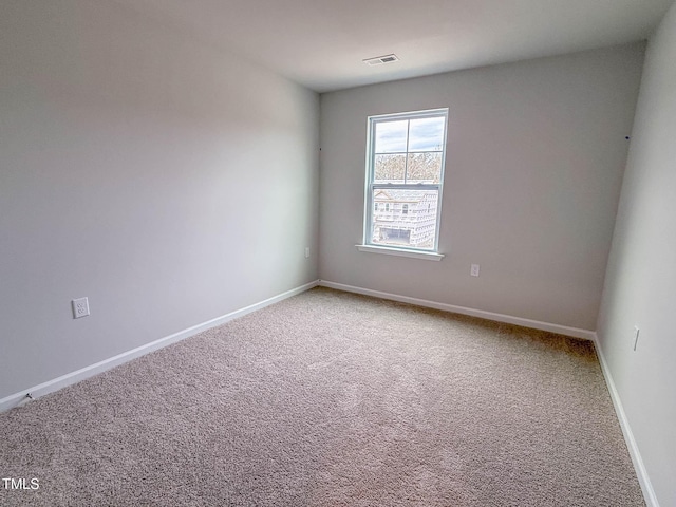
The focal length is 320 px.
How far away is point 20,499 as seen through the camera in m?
1.25

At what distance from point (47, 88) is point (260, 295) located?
2.23 m

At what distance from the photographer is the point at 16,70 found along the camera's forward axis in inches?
65.4

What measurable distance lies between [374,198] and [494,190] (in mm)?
1258

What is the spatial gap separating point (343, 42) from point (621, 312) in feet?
8.75

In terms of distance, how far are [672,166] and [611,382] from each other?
1.34 metres

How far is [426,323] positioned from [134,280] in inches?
96.1

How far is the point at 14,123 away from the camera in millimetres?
1678

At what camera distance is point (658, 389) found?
1.38m

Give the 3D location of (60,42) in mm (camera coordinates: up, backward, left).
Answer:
(1176, -1798, 1548)

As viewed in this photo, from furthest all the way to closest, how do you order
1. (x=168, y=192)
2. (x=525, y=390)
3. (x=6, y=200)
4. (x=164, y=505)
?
(x=168, y=192) → (x=525, y=390) → (x=6, y=200) → (x=164, y=505)

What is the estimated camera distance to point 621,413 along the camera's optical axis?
1.76 metres

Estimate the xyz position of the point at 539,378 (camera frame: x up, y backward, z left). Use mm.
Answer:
(-840, -2160, -1350)

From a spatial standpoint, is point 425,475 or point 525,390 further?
point 525,390

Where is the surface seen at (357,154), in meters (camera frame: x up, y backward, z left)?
(1.12, -3.64, -0.22)

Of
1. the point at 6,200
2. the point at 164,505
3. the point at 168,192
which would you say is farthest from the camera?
the point at 168,192

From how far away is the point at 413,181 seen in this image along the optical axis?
3.42m

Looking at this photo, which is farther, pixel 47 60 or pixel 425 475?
pixel 47 60

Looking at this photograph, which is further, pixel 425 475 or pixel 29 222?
pixel 29 222

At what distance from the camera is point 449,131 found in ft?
10.2

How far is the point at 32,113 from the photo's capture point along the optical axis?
1.73m

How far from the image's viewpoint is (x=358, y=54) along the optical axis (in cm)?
263

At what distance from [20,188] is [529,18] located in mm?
3156
